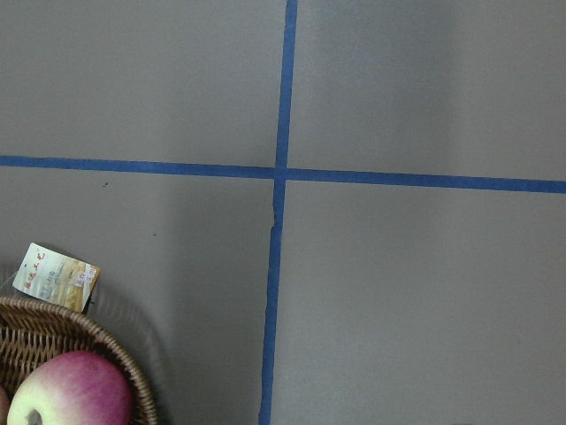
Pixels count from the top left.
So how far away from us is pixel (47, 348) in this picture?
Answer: 36.3 cm
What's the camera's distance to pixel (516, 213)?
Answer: 33.7 cm
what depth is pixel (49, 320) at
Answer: 34.4 cm
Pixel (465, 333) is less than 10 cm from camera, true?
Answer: No
